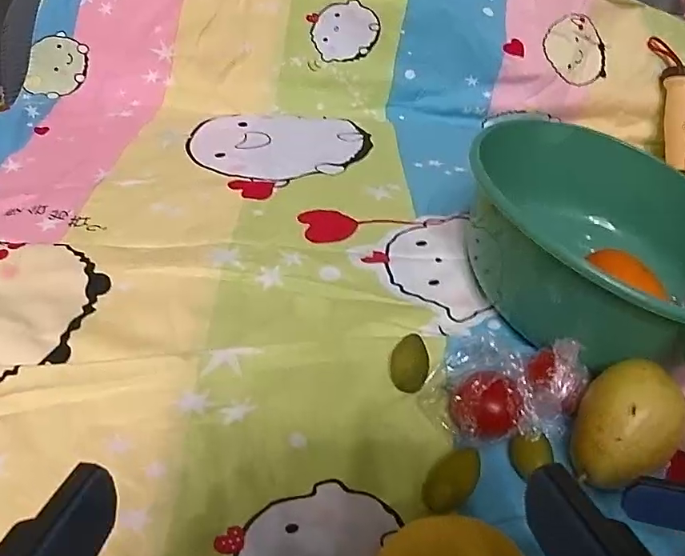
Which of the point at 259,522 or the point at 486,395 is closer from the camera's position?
the point at 259,522

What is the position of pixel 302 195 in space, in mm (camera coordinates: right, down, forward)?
(-30, -63, 367)

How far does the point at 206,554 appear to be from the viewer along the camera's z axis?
6.38 inches

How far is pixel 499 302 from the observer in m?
0.270

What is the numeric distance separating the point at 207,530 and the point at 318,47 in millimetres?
494

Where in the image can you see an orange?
(626,271)

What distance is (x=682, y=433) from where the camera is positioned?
177mm

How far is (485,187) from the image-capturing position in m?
0.244

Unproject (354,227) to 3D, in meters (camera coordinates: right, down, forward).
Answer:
(0.009, -0.035, 0.340)

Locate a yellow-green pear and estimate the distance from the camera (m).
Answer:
[630, 422], 0.176 m

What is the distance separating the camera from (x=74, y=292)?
265mm

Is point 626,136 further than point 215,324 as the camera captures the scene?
Yes

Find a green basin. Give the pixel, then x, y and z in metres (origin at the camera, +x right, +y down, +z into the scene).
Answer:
(518, 182), at (0.130, -0.073, 0.344)

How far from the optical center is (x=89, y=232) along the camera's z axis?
312 mm

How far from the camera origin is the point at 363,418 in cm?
22.0

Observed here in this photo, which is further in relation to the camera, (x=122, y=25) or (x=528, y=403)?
(x=122, y=25)

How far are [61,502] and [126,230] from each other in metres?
0.267

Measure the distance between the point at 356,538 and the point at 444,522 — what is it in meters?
0.045

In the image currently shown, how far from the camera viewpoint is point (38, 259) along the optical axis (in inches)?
11.08

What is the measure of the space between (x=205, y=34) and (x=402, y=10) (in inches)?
8.69
